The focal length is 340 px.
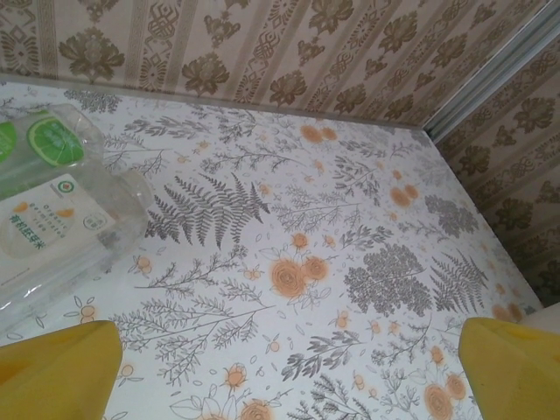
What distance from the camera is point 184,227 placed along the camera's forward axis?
0.360 m

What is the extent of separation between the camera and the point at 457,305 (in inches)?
19.08

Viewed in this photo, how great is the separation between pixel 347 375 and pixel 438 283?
0.736 feet

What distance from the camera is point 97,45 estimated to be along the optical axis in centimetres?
39.9

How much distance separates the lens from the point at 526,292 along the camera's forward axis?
584 mm

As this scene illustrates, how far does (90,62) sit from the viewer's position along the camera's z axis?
413 mm

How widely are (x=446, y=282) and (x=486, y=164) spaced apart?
0.359 metres

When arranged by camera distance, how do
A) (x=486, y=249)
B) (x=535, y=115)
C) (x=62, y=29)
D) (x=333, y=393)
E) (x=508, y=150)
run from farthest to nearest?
(x=508, y=150) > (x=535, y=115) > (x=486, y=249) > (x=62, y=29) > (x=333, y=393)

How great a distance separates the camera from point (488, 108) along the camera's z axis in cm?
71.7

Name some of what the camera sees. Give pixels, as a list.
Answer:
- clear bottle (52, 201)

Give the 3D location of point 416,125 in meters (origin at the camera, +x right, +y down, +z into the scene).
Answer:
(0.314, -0.199, 0.796)

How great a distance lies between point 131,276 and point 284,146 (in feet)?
0.951

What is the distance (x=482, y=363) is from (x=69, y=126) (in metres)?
0.342

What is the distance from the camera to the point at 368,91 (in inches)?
25.01

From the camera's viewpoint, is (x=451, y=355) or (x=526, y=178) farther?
(x=526, y=178)

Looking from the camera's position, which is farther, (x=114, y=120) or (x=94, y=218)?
(x=114, y=120)

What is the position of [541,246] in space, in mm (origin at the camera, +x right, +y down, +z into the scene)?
(498, 69, 650)

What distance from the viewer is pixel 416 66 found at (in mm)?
624
